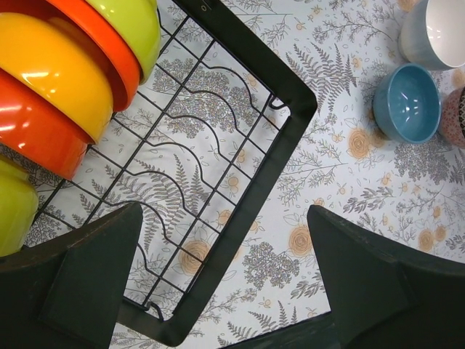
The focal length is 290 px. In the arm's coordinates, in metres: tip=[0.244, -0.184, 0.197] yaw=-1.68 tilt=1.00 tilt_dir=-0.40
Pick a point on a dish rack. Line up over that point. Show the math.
Dish rack: pixel (244, 127)
Spot straight below the gripper: (157, 202)
Error right in the picture: about 0.103 m
Error up in the picture: about 0.092 m
Picture right, in the arm's axes = (cos(yaw), sin(yaw)) = (cos(-1.68), sin(-1.68)) = (-0.109, -0.994)
Picture up, in the arm's axes = (-sin(yaw), cos(yaw)) = (0.994, -0.109)
Move = error right * picture right + error up * picture up = 0.103 * (-0.109, -0.994) + 0.092 * (0.994, -0.109) = (0.080, -0.112) m
New position = tip + move = (0.244, -0.184) + (0.080, -0.112) = (0.324, -0.296) m
Distance to move = sqrt(0.080^2 + (-0.112)^2) = 0.138 m
Lined up before the move (within 0.02 m)? 0.138 >= 0.02, so no
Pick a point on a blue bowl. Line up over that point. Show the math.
Blue bowl: pixel (407, 98)
Spot straight below the gripper: (157, 202)
Error right in the picture: about 0.377 m
Error up in the picture: about 0.162 m
Picture right, in the arm's axes = (cos(yaw), sin(yaw)) = (cos(-1.68), sin(-1.68)) = (-0.109, -0.994)
Picture up, in the arm's axes = (-sin(yaw), cos(yaw)) = (0.994, -0.109)
Move = error right * picture right + error up * picture up = 0.377 * (-0.109, -0.994) + 0.162 * (0.994, -0.109) = (0.120, -0.392) m
New position = tip + move = (0.244, -0.184) + (0.120, -0.392) = (0.364, -0.576) m
Distance to move = sqrt(0.120^2 + (-0.392)^2) = 0.410 m
Lined up before the move (within 0.02 m)? 0.410 >= 0.02, so no
